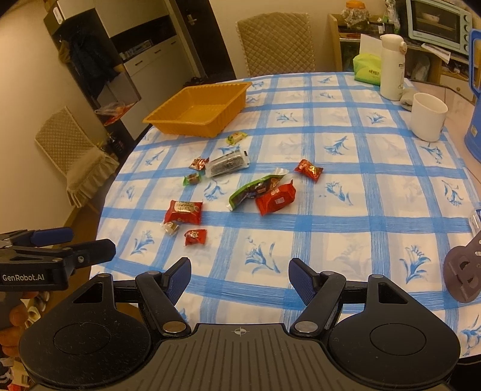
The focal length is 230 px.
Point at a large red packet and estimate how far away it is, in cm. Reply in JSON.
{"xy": [184, 211], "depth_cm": 36.4}
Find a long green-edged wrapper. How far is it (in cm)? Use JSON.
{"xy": [257, 188], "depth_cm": 35.8}
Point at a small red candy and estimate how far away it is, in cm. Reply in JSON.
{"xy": [195, 236], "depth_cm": 34.4}
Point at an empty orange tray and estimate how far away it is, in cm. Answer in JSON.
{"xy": [168, 113], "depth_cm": 63.9}
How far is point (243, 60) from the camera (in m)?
1.365
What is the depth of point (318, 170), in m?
0.362
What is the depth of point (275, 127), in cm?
48.7
